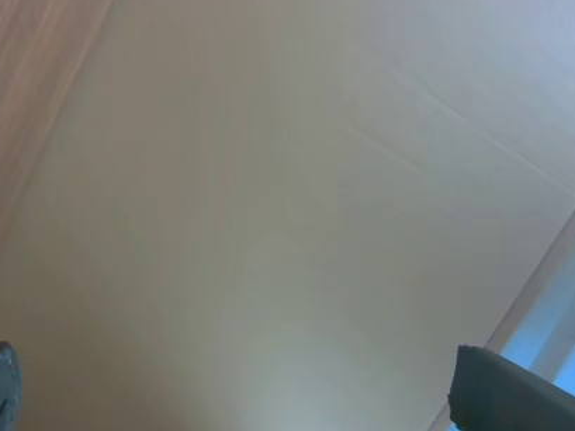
**Question:** Quick one: depth of point [151, 89]?
**Answer:** 572 mm

**Question:** Is point [63, 222] or is point [184, 393] the farther one from the camera?
**Answer:** point [184, 393]

**Question:** What depth does the camera see point [335, 282] at?
**Answer:** 682 mm

**Question:** Estimate the real-world distance between point [63, 222] and point [322, 145].
**Answer:** 365 mm

**Question:** How far does the camera sit from point [176, 312]?
**Answer:** 642 mm

**Question:** At what distance from the camera does point [218, 135] appear?
**Answer:** 602 mm

